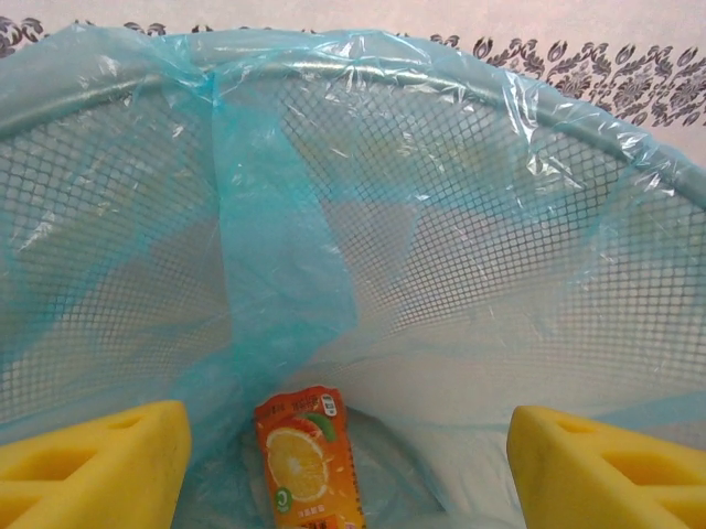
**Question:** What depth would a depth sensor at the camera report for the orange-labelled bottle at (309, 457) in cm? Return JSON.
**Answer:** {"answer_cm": 28.7}

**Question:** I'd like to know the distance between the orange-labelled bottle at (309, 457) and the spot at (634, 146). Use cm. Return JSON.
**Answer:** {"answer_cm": 25.1}

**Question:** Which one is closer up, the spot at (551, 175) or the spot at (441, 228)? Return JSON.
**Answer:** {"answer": "spot at (551, 175)"}

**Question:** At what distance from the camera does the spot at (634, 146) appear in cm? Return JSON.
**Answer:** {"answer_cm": 13.9}

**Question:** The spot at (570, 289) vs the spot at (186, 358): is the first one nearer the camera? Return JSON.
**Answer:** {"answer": true}

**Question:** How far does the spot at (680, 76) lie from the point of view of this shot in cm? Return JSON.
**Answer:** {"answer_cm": 34.8}

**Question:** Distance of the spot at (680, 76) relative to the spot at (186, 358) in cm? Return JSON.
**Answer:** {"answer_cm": 42.5}

